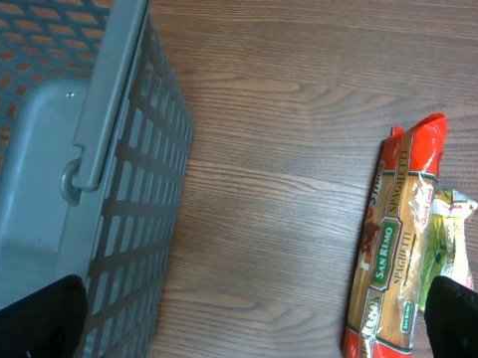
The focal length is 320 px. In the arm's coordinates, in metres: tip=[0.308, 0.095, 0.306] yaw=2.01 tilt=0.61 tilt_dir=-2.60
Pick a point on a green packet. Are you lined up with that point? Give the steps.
Green packet: at (453, 207)
Where the gripper would land if lowered vertically: (268, 244)
Offset right in the picture ≈ 0.199 m
Offset up in the picture ≈ 0.043 m
Picture right, in the arm's axes = (cos(yaw), sin(yaw)) = (cos(2.01), sin(2.01)) = (-0.425, 0.905)
Picture up, in the arm's axes = (-sin(yaw), cos(yaw)) = (-0.905, -0.425)
Move = offset right × picture right + offset up × picture up = 0.199 × (-0.425, 0.905) + 0.043 × (-0.905, -0.425) = (-0.123, 0.162) m
Goal = tip + move = (0.308, 0.095) + (-0.123, 0.162) = (0.185, 0.257) m
Distance to move = √((-0.123)² + 0.162²) = 0.203 m
Lined up (within 0.02 m)? 0.203 ≥ 0.02, so no
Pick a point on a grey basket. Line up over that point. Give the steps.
Grey basket: at (62, 128)
Where the gripper would land if lowered vertically: (268, 244)
Offset right in the picture ≈ -0.284 m
Offset up in the picture ≈ 0.155 m
Picture right, in the arm's axes = (cos(yaw), sin(yaw)) = (cos(2.01), sin(2.01)) = (-0.425, 0.905)
Picture up, in the arm's axes = (-sin(yaw), cos(yaw)) = (-0.905, -0.425)
Move = offset right × picture right + offset up × picture up = -0.284 × (-0.425, 0.905) + 0.155 × (-0.905, -0.425) = (-0.020, -0.323) m
Goal = tip + move = (0.308, 0.095) + (-0.020, -0.323) = (0.288, -0.228) m
Distance to move = √((-0.020)² + (-0.323)²) = 0.324 m
Lined up before moving (within 0.02 m)? 0.324 ≥ 0.02, so no
